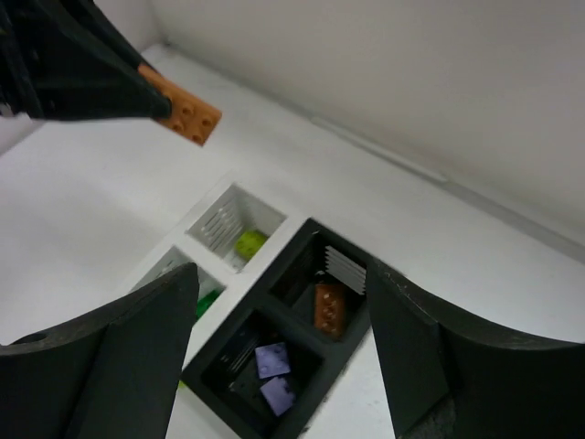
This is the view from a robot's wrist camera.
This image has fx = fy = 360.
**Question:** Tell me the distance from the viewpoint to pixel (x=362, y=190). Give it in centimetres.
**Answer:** 52.5 centimetres.

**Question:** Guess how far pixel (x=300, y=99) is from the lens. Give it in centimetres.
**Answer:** 61.9 centimetres.

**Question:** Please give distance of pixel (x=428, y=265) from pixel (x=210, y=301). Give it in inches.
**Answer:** 10.7 inches.

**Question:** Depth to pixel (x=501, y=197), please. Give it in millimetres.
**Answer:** 495 millimetres.

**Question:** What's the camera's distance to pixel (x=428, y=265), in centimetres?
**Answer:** 46.1 centimetres.

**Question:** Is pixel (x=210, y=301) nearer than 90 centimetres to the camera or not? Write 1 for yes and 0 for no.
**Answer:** 1

